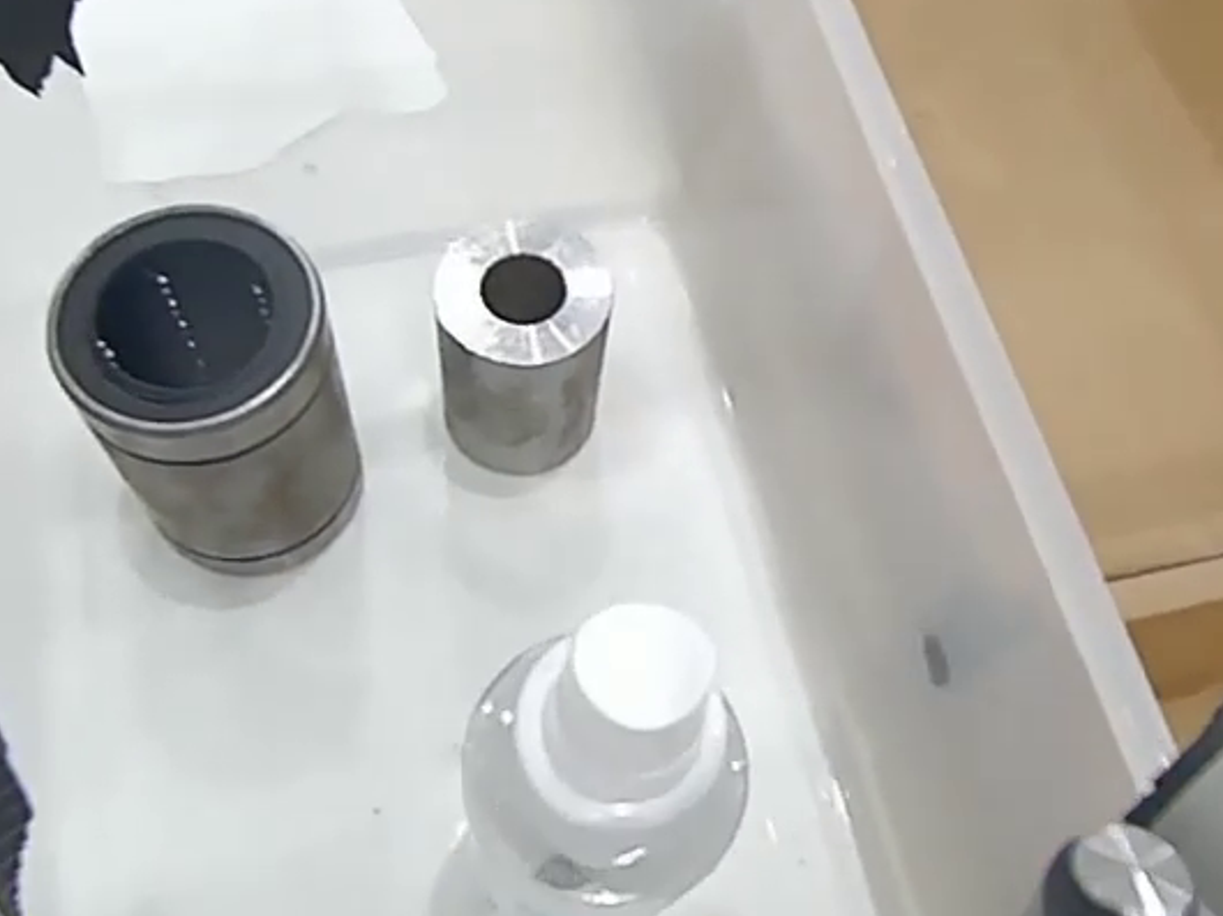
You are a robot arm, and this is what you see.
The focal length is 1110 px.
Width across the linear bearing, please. 4.8 cm
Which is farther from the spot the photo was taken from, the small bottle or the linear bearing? The linear bearing
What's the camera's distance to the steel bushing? 22.8 cm
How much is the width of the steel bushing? 3.5 cm
